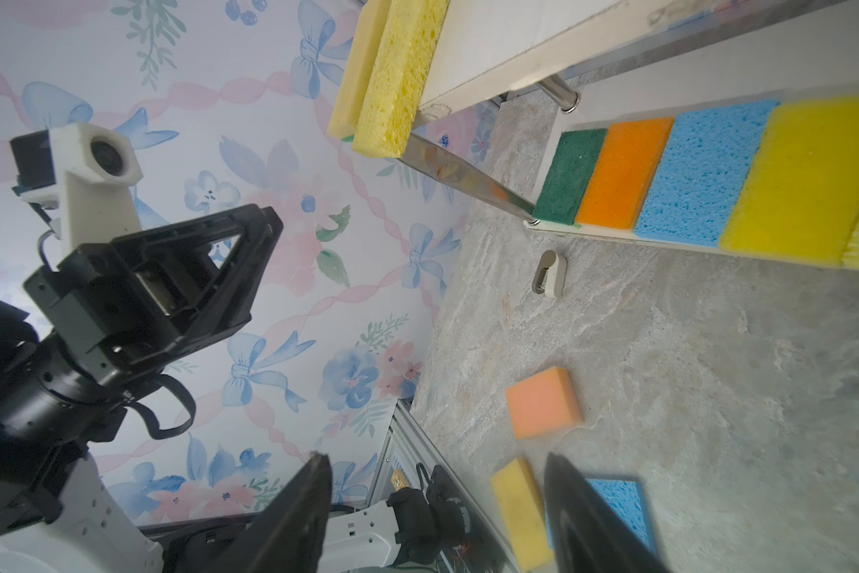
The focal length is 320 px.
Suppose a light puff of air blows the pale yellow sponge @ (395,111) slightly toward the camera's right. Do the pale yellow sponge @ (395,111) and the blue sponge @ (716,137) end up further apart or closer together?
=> Closer together
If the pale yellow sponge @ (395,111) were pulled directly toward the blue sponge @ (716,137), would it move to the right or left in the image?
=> Right
